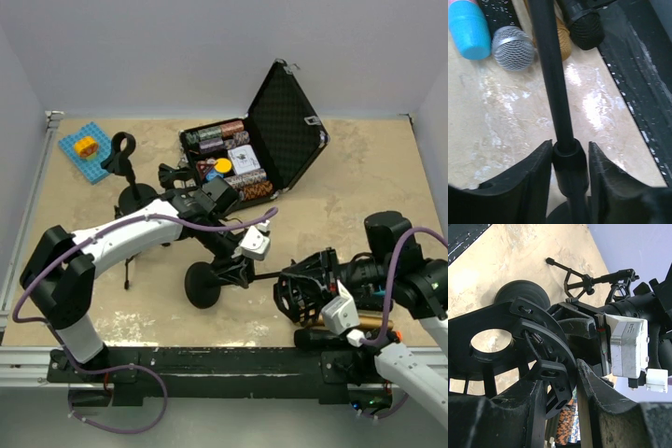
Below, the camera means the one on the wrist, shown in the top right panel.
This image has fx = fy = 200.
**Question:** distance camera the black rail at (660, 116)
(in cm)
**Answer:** 28.0

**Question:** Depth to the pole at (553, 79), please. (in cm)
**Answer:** 11.1

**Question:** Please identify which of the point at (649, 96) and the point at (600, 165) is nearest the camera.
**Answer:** point at (600, 165)

